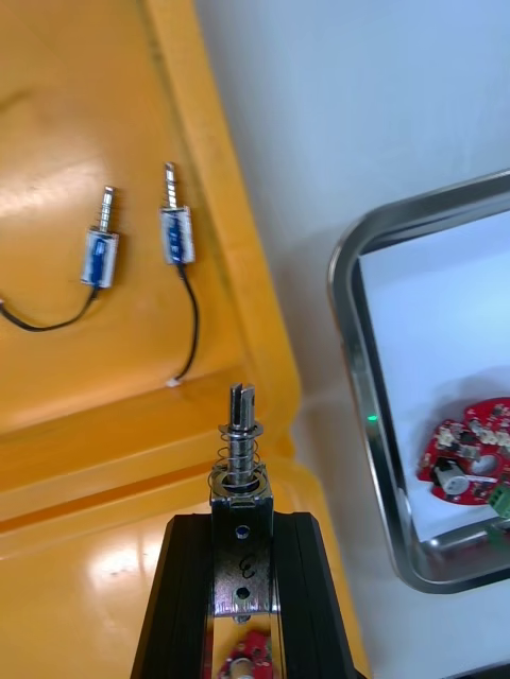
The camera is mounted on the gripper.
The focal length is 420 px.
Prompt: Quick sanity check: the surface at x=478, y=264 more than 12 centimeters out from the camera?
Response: yep

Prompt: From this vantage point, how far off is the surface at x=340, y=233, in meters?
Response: ~0.245 meters

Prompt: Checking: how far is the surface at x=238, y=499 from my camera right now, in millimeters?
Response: ~94 millimeters

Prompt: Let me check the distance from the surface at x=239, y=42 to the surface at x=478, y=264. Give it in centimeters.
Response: ~18.6 centimeters

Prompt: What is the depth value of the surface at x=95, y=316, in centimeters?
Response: ~24.4 centimeters

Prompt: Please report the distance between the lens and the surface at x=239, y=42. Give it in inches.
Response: ~8.6 inches

